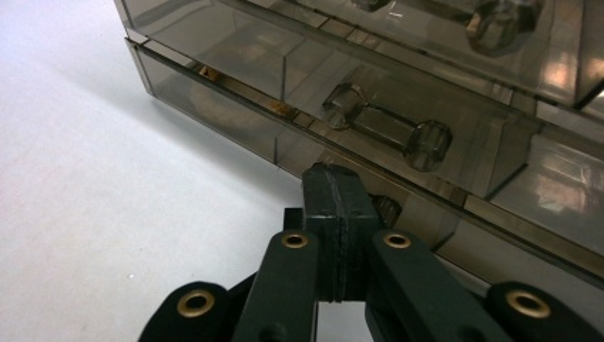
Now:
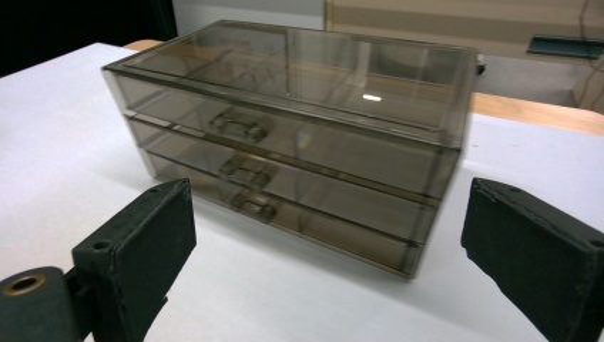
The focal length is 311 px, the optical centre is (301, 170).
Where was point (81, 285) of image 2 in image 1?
on the gripper
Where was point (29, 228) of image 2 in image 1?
out of view
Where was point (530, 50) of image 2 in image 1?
out of view
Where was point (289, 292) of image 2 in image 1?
out of view
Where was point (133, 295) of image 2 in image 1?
on the gripper
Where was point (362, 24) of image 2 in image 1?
out of view
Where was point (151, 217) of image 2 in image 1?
on the gripper
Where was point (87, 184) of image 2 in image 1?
[33, 87]
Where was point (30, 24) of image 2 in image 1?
out of view
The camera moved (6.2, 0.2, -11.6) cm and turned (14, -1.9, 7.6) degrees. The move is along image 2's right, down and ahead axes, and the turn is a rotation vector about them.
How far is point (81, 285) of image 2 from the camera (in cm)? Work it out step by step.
In image 1: it moves with the camera, so can't triangulate
Depth by eye ≈ 6.0 cm
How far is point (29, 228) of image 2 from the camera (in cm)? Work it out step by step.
In image 1: out of view, so can't triangulate
Depth by eye ≈ 24.4 cm
